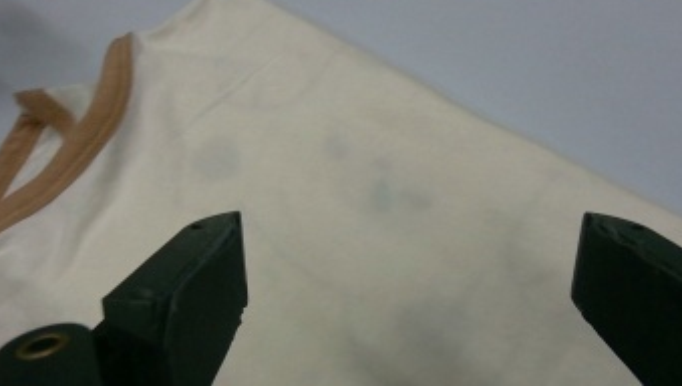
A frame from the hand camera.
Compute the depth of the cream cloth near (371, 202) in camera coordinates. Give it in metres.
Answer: about 0.173 m
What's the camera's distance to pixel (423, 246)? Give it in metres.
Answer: about 0.161 m
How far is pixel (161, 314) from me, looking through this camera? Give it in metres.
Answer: about 0.063 m
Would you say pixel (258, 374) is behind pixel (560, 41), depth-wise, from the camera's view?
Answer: no
